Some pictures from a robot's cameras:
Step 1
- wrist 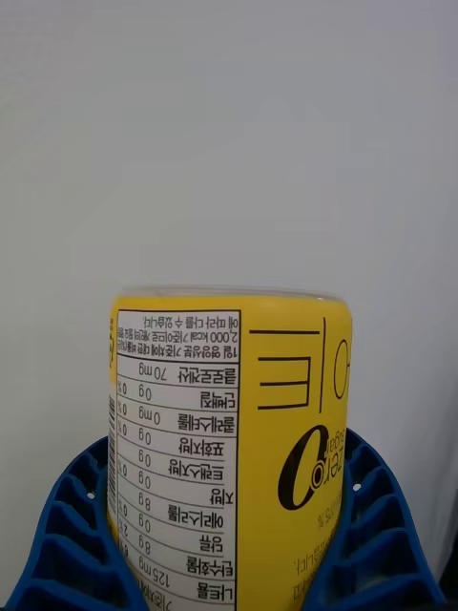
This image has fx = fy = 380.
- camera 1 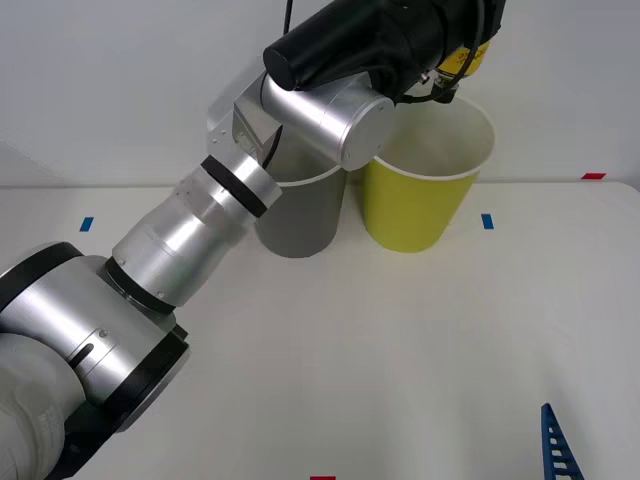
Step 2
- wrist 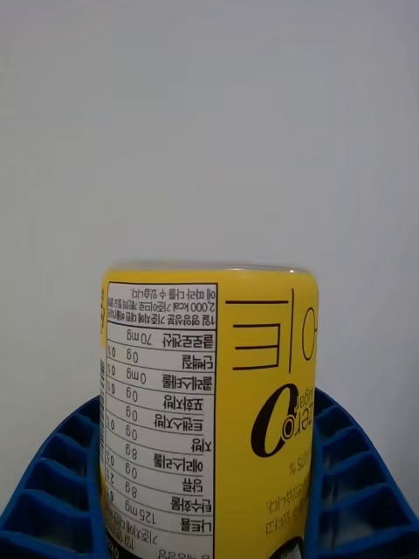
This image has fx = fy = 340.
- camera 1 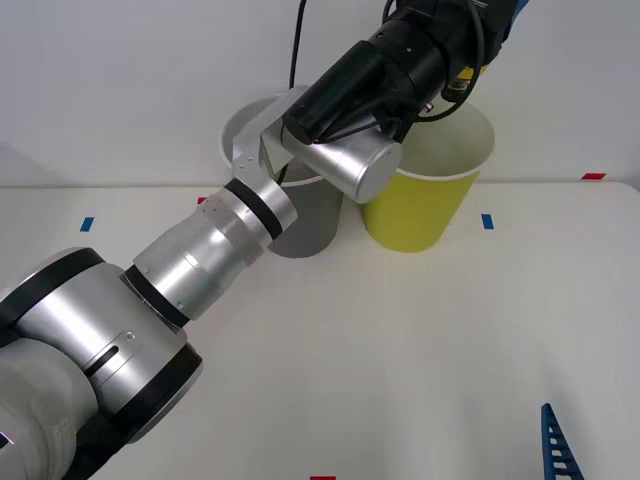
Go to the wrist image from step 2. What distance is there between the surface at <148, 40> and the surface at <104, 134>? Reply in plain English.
My estimate is 9.3 centimetres.

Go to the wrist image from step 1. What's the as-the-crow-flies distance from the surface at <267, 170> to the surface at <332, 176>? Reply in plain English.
Just about 7.0 centimetres.

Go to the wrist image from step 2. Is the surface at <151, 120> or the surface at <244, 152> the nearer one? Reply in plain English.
The surface at <151, 120> sits closer.

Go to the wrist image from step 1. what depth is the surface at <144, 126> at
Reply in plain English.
21.8 centimetres, roughly.

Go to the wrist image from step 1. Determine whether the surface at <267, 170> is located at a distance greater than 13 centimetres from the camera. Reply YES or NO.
YES

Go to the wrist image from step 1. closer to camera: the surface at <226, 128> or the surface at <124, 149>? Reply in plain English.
The surface at <124, 149>, it seems.

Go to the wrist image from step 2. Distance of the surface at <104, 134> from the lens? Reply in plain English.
It's roughly 24.9 centimetres from the lens.

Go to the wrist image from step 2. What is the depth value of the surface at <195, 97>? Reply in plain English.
Its depth is about 28.7 centimetres.

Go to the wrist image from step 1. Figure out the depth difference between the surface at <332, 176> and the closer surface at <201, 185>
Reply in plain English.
By about 7.4 centimetres.

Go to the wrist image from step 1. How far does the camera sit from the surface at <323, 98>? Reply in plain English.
30.6 centimetres or so.

